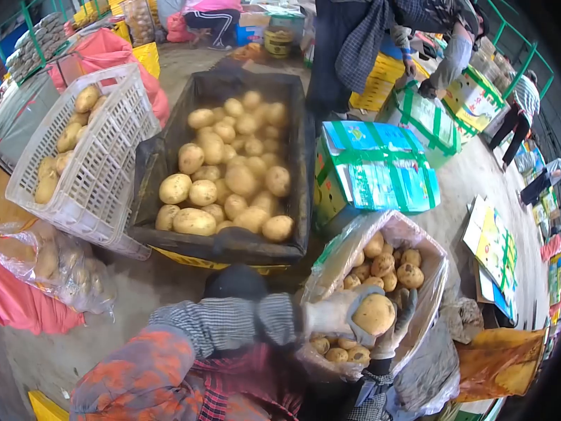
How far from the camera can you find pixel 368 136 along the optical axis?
69.6cm

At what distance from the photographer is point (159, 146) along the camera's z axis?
0.477 metres

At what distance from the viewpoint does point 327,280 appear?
512 millimetres

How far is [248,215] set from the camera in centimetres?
47.3

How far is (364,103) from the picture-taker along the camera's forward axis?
117.9cm

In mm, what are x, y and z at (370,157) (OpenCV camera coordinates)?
(298, -171, 650)

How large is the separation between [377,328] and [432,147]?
933 millimetres

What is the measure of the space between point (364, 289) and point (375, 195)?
13.66 inches

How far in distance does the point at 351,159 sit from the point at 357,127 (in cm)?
17.4

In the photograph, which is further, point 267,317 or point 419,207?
point 419,207

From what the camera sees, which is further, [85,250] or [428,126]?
[428,126]

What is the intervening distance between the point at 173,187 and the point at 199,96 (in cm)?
39.2

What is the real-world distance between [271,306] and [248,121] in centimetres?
55.5

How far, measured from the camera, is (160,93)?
2.934 ft

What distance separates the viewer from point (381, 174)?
632 mm

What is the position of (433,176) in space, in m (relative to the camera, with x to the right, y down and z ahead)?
(0.604, -0.134, 0.682)

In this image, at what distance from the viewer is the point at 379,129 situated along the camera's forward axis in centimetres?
73.4

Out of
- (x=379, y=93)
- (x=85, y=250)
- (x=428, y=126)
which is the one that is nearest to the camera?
(x=85, y=250)

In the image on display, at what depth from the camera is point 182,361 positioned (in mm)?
207

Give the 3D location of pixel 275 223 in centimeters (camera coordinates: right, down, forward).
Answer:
(-1.0, 2.7, 45.2)

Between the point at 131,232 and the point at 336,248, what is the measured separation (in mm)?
517

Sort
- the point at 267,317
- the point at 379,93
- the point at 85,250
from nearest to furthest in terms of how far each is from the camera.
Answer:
the point at 267,317
the point at 85,250
the point at 379,93
